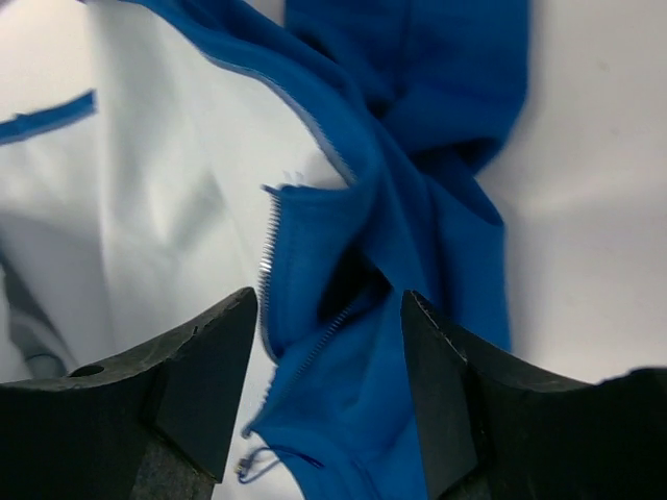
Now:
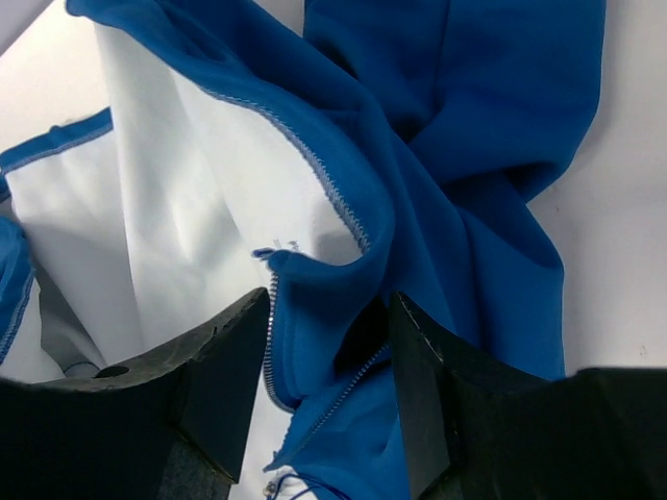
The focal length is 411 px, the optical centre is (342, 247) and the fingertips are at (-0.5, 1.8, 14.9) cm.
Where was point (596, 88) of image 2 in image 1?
[525, 81]
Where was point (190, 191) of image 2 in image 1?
[169, 173]
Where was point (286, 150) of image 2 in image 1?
[285, 113]
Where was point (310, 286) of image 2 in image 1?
[306, 220]
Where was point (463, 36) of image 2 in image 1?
[421, 37]
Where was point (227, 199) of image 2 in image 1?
[215, 171]
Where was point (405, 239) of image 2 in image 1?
[383, 193]
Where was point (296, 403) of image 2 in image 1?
[280, 351]
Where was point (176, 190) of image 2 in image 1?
[154, 172]
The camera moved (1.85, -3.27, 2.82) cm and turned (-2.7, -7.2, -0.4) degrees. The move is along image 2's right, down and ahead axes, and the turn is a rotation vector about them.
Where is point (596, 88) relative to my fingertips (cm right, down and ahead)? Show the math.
Same point in image 1: (525, 81)
Lens distortion: small
Without the rotation = (525, 81) rotated by (2.7, 7.2, 0.4) degrees = (597, 47)
Disparity in y = 47 - 88 = -41 px
Pixels from centre = 47 - 247 = -200 px
Depth = (focal length * move down - pixels from centre * move ahead) / disparity = (411 * (-3.27) - (-200) * 2.82) / (-41) = (-1343.97 - (-564)) / (-41) = -779.97 / (-41) = 19.0 cm
Right of the camera ≈ 12.0 cm
Down from the camera ≈ -7.5 cm
Offset = (right, down, depth) - fingertips = (12.0, -7.5, 19.0) - (-0.5, 1.8, 14.9) = (12.5, -9.3, 4.1) cm
Between the fingers? no
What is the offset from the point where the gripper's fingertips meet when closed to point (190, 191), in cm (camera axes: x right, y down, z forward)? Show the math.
Same point in image 1: (169, 173)
Lens distortion: small
Without the rotation = (169, 173) rotated by (2.7, 7.2, 0.4) degrees = (226, 155)
Disparity in x = 226 - 190 = 36 px
Pixels from centre = 226 - 342 = -116 px
Depth = (focal length * move right - pixels from centre * move ahead) / disparity = (411 * 1.85 - (-116) * 2.82) / 36 = (760.35 - (-327.12)) / 36 = 1087.47 / 36 = 30.2 cm
Right of the camera = (x - centre x) * depth / focal length = (190 - 342) * 30.2 / 411 = -11.2 cm
Down from the camera = (y - centre y) * depth / focal length = (191 - 247) * 30.2 / 411 = -4.1 cm
Offset = (right, down, depth) - fingertips = (-11.2, -4.1, 30.2) - (-0.5, 1.8, 14.9) = (-10.7, -5.9, 15.3) cm
Between the fingers? no
